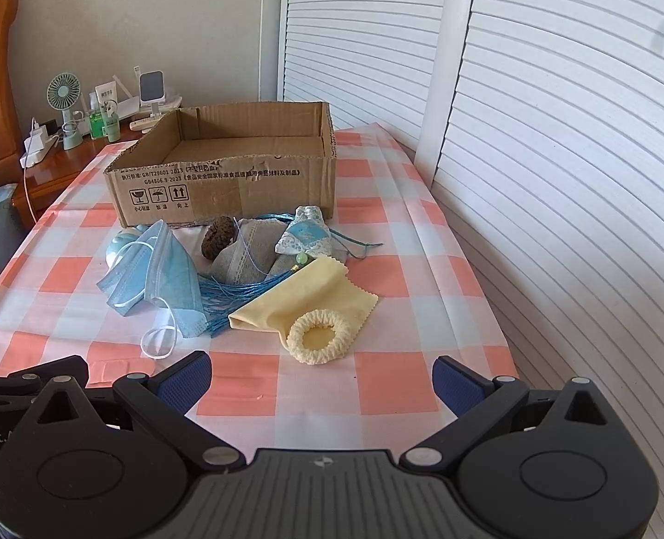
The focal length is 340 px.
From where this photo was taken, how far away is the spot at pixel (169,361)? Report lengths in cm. 23.6 centimetres.
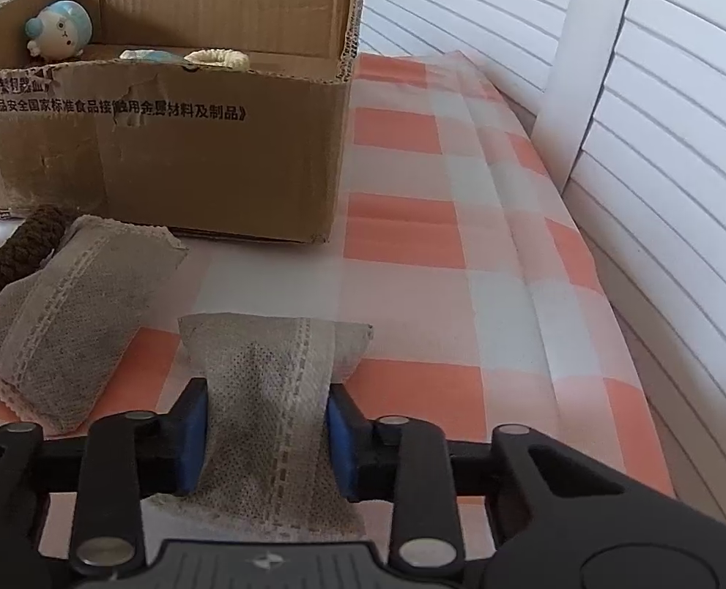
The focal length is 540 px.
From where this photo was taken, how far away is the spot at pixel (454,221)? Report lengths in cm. 27.4 centimetres.
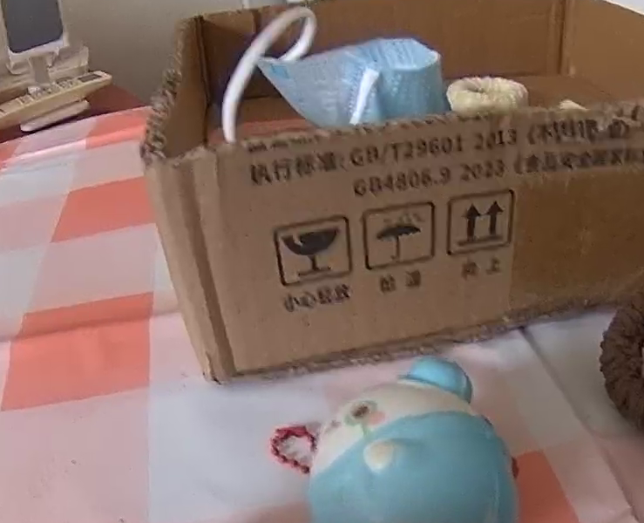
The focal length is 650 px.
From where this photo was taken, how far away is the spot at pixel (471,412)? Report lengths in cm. 13.2 centimetres.
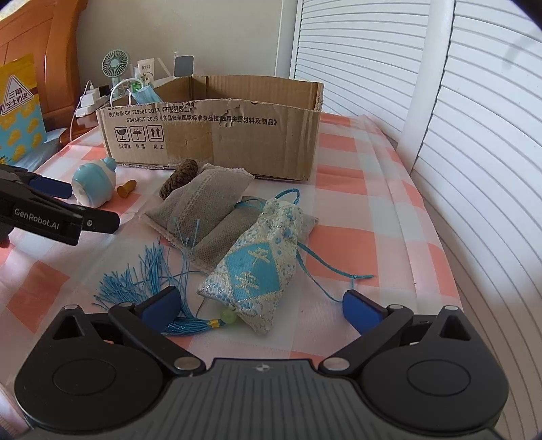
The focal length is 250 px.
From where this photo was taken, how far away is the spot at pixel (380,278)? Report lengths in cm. 16.7 centimetres.
